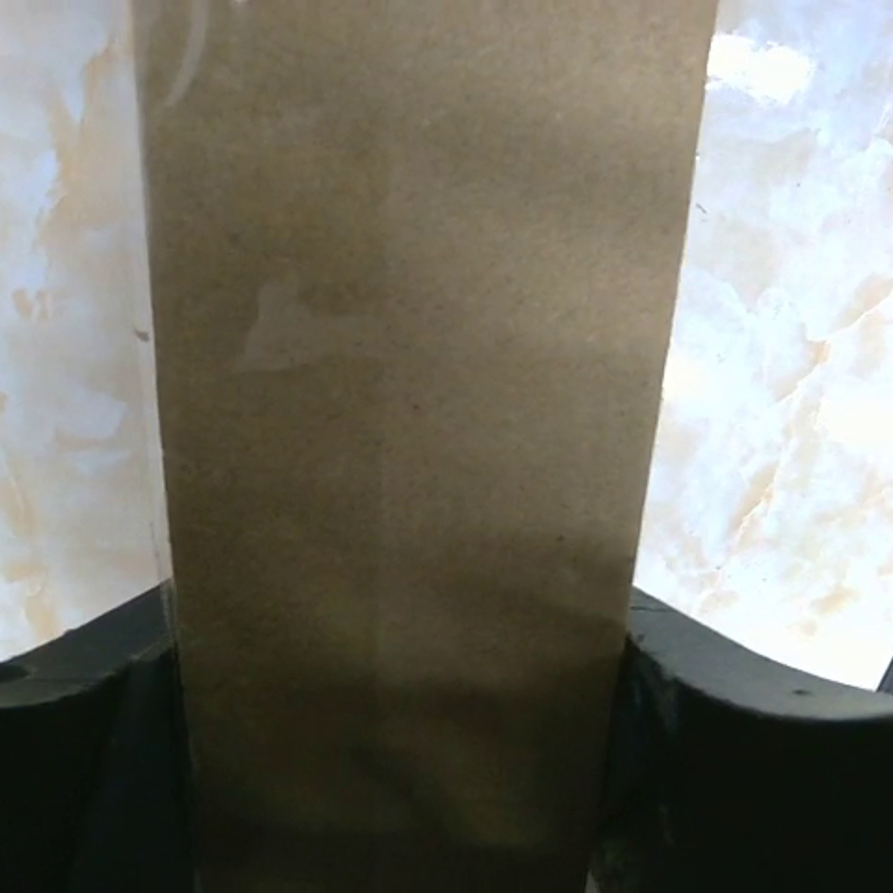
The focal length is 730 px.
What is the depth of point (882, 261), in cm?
18.6
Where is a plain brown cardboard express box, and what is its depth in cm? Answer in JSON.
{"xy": [417, 203], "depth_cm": 6.7}
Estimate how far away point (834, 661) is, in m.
0.222
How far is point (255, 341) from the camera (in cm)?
7.0
